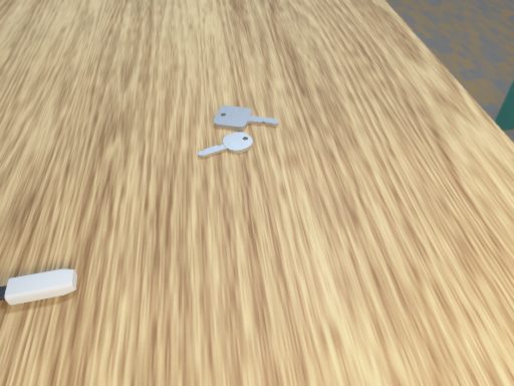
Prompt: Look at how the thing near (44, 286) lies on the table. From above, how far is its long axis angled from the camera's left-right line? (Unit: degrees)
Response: 12

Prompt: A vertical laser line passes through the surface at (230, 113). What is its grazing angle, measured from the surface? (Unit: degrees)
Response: 89

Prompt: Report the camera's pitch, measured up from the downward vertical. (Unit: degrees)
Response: 45

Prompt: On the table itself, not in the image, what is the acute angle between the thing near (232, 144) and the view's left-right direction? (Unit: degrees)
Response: 26

